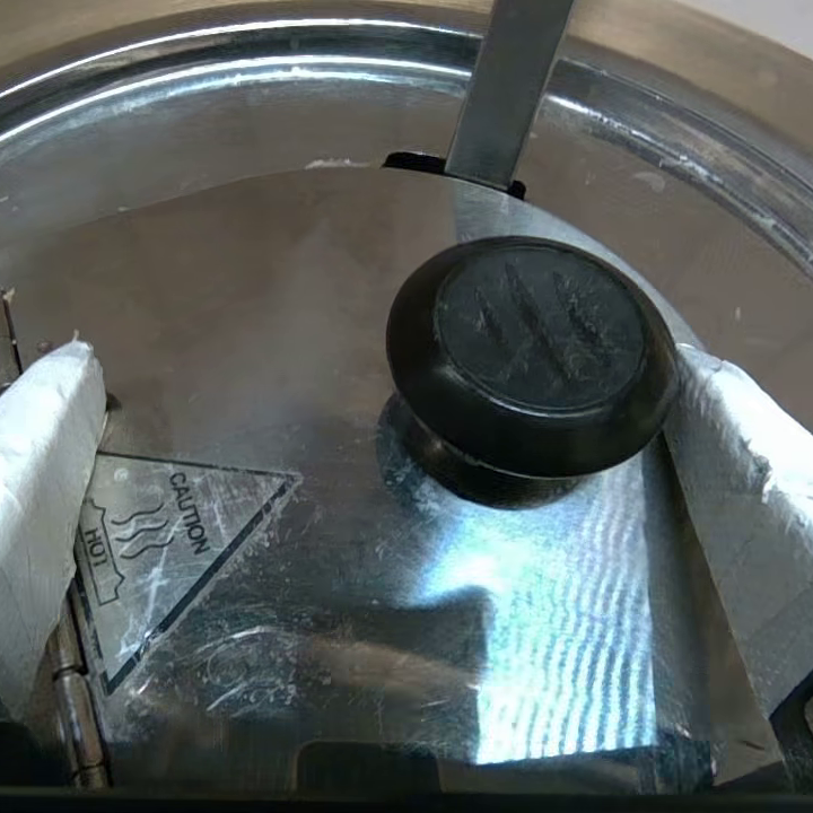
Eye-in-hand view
**Could you figure out which of the straight utensil handle at <508, 90> and the black knob at <533, 350> is farther away?**
the straight utensil handle

**What depth does the camera see the lid at <290, 295> at?**
13.6 centimeters

**How wide does the black knob at <533, 350> measure?**
4.3 centimeters

